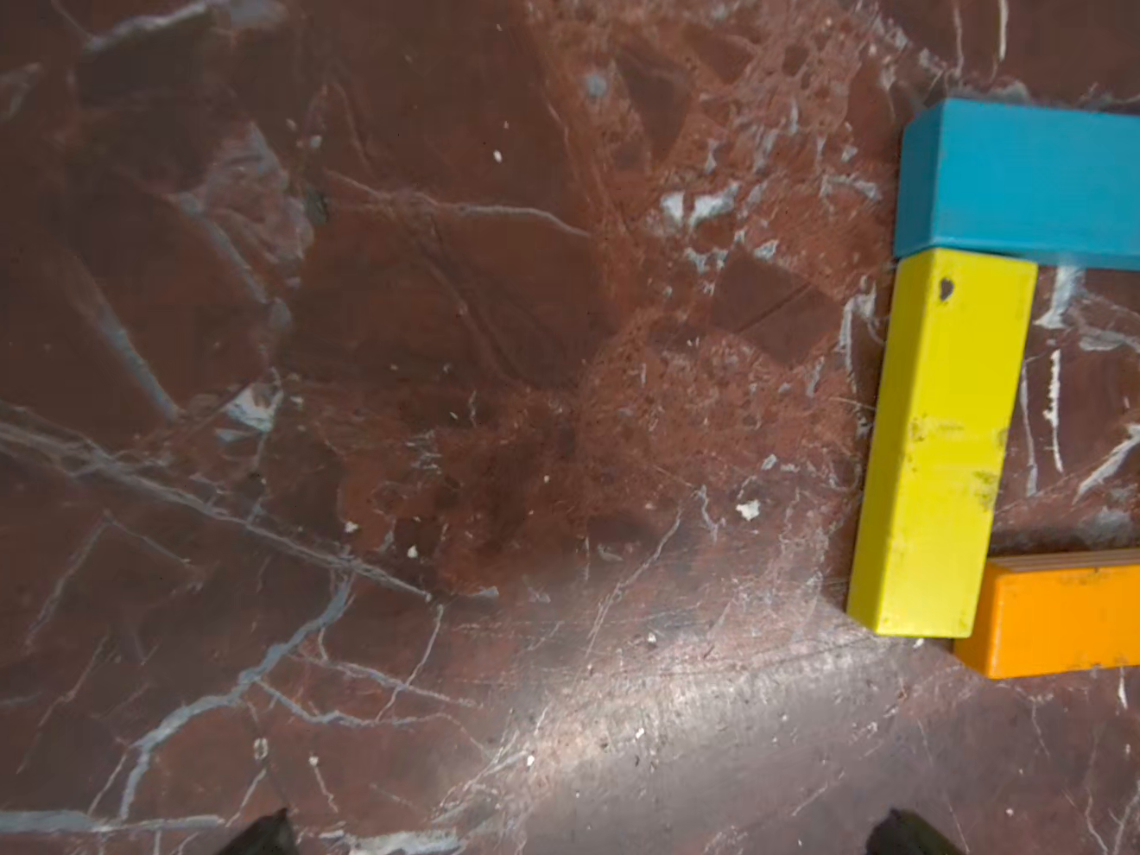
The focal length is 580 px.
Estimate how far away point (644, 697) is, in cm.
15.9
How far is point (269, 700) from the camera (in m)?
0.145
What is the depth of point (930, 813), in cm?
17.9
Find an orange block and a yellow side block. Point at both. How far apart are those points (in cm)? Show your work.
Orange block: pixel (1087, 610), depth ≈ 15.8 cm
Yellow side block: pixel (961, 307), depth ≈ 13.9 cm
Gap in the image plane ≈ 8.5 cm
Depth gap = 15.8 − 13.9 = 1.9 cm
Straight-line distance = √(gap in the image plane² + depth gap²) = √(8.5² + 1.9²) = 8.7 cm
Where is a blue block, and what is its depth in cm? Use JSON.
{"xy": [1065, 188], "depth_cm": 13.7}
